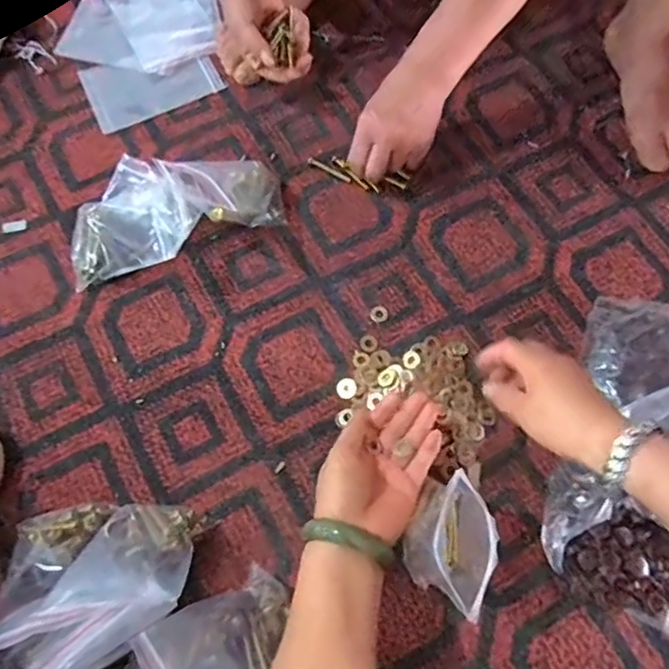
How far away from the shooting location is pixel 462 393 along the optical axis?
511mm

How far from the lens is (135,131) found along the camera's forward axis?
24.55 inches

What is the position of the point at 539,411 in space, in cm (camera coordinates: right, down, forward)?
(15.1, 5.7, 39.6)

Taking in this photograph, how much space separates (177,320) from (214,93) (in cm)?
28.7

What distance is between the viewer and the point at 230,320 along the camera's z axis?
21.33 inches

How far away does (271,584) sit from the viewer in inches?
17.49

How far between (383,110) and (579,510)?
0.40 meters

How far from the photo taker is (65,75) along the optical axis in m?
0.65

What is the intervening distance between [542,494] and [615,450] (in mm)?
142

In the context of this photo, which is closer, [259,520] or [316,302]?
[259,520]

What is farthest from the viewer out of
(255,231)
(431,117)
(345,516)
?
(255,231)

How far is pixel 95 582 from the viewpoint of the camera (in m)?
0.42

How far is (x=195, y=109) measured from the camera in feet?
2.07

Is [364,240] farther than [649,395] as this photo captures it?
Yes

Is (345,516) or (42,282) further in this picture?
(42,282)

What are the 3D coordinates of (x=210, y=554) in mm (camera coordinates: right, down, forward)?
(-105, 188, 462)

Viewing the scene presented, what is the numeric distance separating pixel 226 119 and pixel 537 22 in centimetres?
39.1

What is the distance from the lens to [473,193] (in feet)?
1.92

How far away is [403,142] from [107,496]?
43.0 centimetres

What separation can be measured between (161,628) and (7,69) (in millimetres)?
648

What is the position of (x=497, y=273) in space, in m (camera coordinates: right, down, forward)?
(0.168, -0.063, 0.556)

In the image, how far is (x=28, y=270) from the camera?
56.4cm

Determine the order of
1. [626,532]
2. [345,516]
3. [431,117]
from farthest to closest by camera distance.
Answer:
[431,117]
[626,532]
[345,516]
